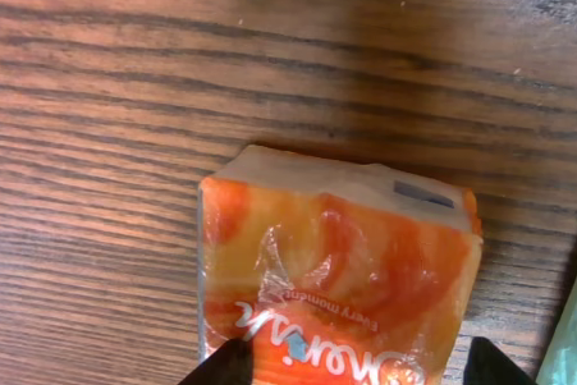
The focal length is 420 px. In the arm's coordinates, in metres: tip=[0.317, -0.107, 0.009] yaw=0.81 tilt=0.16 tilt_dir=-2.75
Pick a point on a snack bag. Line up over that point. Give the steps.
Snack bag: pixel (339, 253)
Where the gripper would land: (346, 361)
Gap right in the picture ≈ -0.001 m
Gap up in the picture ≈ 0.031 m
Picture right, in the arm's axes = (cos(yaw), sin(yaw)) = (cos(0.81), sin(0.81)) = (0.689, 0.724)
Picture up, in the arm's axes = (-sin(yaw), cos(yaw)) = (-0.724, 0.689)
Move = gap right · picture right + gap up · picture up = -0.001 · (0.689, 0.724) + 0.031 · (-0.724, 0.689) = (-0.023, 0.021) m
Target = tip + move = (0.317, -0.107) + (-0.023, 0.021) = (0.294, -0.086) m
Distance to move = √((-0.023)² + 0.021²) = 0.031 m
Already lined up (within 0.02 m)? 0.031 ≥ 0.02, so no
